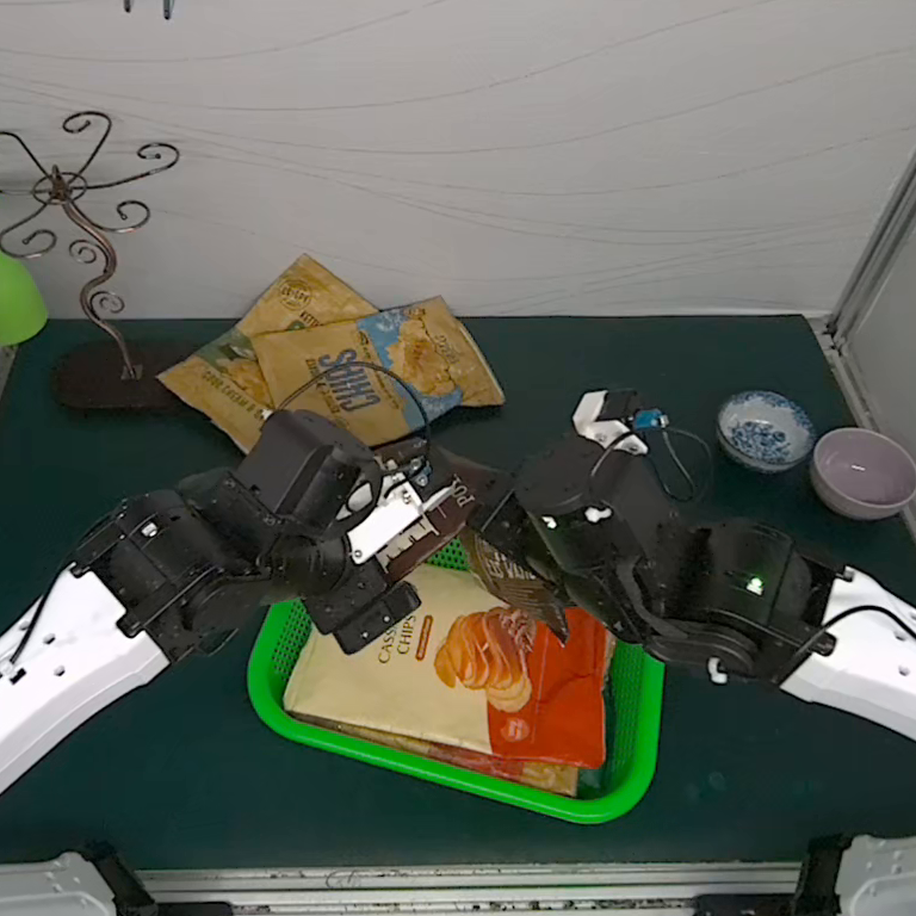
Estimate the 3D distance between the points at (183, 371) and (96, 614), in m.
0.73
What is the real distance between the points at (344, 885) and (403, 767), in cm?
14.5
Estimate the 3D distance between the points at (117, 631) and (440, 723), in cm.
44.7
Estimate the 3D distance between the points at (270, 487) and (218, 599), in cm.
8.0
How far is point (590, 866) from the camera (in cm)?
81.2
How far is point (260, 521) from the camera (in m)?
0.51
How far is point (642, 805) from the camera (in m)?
0.74
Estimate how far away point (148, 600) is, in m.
0.46
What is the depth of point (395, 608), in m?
0.63
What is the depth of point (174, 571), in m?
0.46
